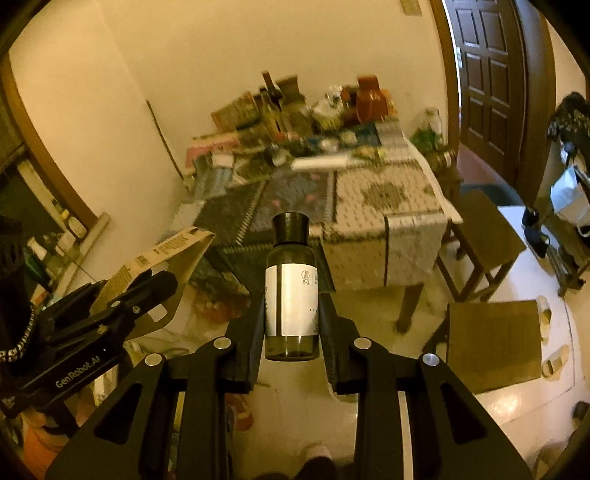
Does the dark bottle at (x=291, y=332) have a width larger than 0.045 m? nope
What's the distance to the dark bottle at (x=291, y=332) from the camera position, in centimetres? 9.9 cm
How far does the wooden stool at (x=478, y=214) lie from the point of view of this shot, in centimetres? 59.5 cm
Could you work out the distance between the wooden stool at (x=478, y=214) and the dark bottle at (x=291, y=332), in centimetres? 85.5 cm
